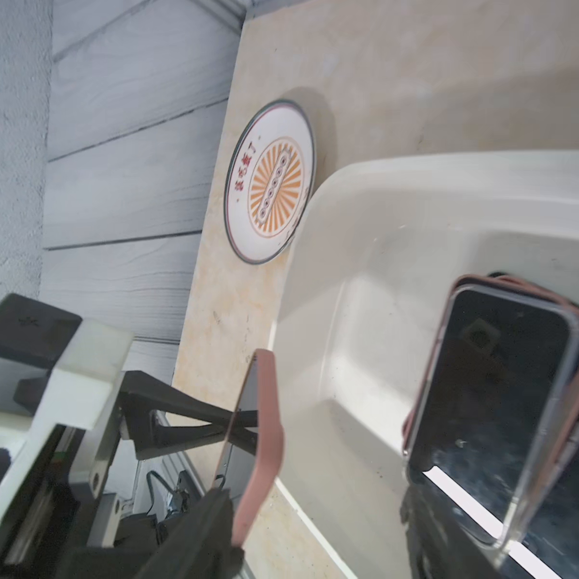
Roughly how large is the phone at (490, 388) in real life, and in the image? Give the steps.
Real size ≈ 13.0 cm
Edges: (453, 480), (531, 288)
Size in the image = sqrt((531 - 453)^2 + (480 - 288)^2) = 207 px
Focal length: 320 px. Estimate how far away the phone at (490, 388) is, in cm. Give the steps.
Distance from the camera = focal length * real size / size in the image = 320 * 13.0 / 207 = 20.1 cm
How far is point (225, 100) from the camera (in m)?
0.57
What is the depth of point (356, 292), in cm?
33.0
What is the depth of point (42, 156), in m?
0.49
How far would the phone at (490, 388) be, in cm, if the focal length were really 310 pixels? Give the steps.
Distance from the camera = focal length * real size / size in the image = 310 * 13.0 / 207 = 19.5 cm
